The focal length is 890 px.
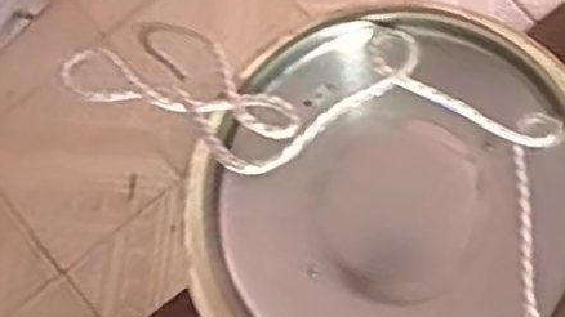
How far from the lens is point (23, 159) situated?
1.53 meters

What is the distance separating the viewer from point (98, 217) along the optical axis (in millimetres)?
1487

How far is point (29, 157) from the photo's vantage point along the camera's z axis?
5.017ft

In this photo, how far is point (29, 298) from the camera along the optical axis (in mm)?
1478

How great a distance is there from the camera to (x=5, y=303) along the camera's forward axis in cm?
148.2

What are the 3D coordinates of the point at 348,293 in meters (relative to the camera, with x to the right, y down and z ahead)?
(0.040, 0.081, 0.534)

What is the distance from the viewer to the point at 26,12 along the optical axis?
153.5cm

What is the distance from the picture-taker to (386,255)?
53.6 centimetres

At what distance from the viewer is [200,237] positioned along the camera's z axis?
503mm

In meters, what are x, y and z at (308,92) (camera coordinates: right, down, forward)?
(0.016, -0.039, 0.524)

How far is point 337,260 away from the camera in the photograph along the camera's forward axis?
0.54 meters

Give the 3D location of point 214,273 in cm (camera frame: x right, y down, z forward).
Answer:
(-3.6, 6.3, 49.5)
